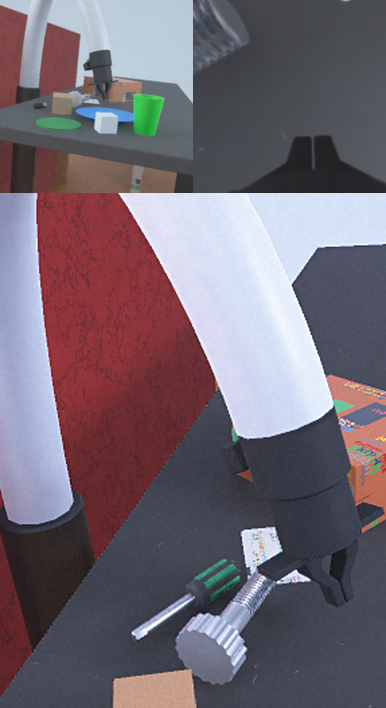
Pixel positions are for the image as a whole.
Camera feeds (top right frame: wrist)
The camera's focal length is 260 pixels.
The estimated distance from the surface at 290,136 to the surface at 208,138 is 4.2 cm.
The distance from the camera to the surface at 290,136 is 14.6 cm.
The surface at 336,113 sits 14.0 cm from the camera.
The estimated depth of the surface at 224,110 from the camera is 13.4 cm.
